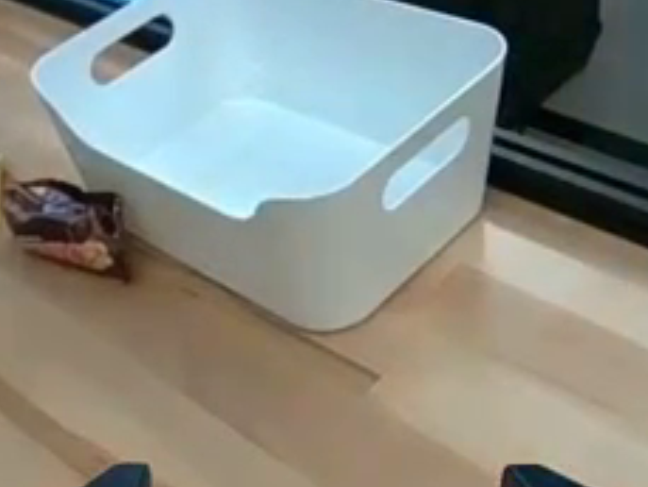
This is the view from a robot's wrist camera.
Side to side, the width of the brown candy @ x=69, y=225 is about 36 mm.
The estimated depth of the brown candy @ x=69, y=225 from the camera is 435 mm.
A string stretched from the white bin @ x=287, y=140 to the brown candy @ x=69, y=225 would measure 132 mm.
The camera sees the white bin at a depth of 494 mm.
